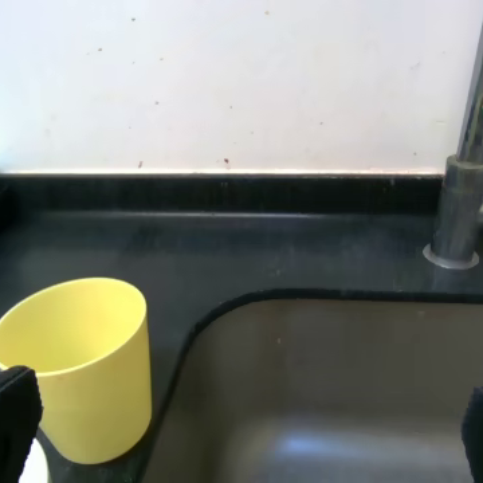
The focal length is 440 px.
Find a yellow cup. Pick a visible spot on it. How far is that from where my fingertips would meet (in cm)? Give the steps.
Where the fingertips would meet: at (253, 401), depth ≈ 9.7 cm
Yellow cup: at (73, 334), depth ≈ 25.9 cm
Ahead = object depth − fingertip depth = 25.9 − 9.7 = 16.2 cm
Right of the fingertips ≈ -10.6 cm
Down from the fingertips ≈ 1.8 cm
Distance = √(ahead² + right² + down²) = √(16.2² + (-10.6)² + 1.8²) = 19.4 cm
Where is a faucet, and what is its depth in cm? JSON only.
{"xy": [472, 205], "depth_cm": 36.5}
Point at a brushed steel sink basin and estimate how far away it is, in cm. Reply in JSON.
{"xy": [326, 383], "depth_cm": 40.2}
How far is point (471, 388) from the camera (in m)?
0.39
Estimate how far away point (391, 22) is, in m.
0.41
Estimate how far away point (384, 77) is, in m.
0.43
